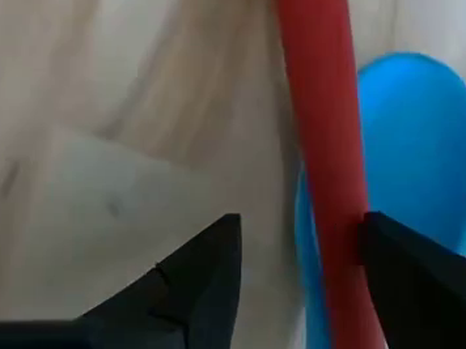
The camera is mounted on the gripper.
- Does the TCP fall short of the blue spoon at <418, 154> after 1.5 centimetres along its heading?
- yes
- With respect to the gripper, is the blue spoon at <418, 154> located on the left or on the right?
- Right for the blue spoon at <418, 154>.
